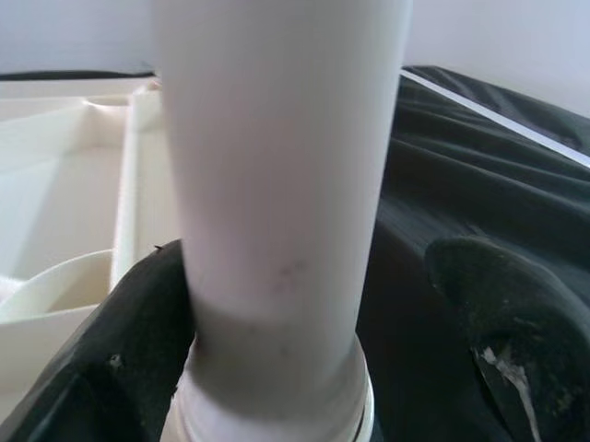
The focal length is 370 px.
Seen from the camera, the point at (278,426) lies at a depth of 77 millimetres.
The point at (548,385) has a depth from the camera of 57 millimetres.
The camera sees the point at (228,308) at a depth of 68 millimetres.
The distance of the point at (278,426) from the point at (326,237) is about 44 millimetres.
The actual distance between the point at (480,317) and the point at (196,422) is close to 66 millimetres.
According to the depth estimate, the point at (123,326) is 60 millimetres from the camera.
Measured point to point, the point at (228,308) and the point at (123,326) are 17 millimetres apart.
